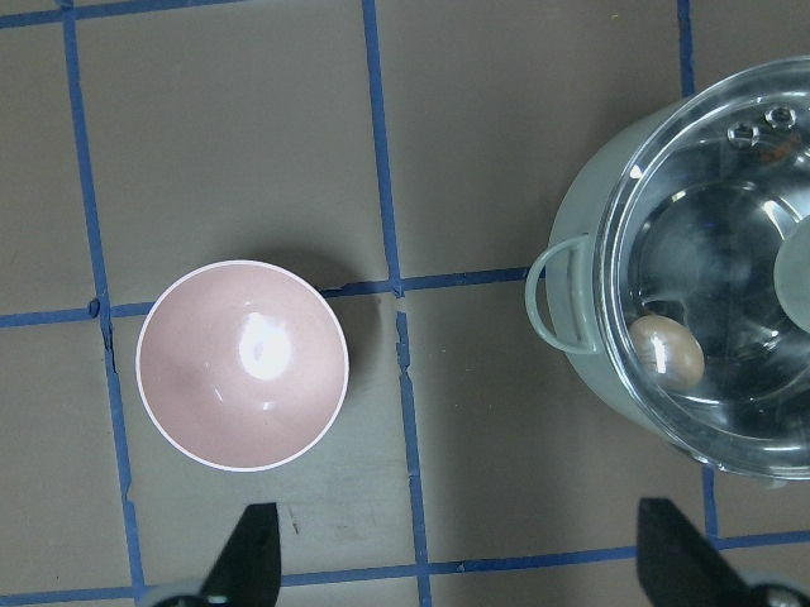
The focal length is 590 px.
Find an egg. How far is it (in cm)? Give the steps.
Location: (667, 348)
Endpoints: (639, 319), (697, 382)
Size in pixels = √((697 − 639)² + (382 − 319)²) = 86 px
True size ≈ 5.6 cm
Distance from the camera = focal length × true size ÷ size in pixels = 590 × 5.6 ÷ 86 = 38.4 cm
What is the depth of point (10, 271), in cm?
47.6
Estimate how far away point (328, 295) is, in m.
0.47
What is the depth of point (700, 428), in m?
0.35
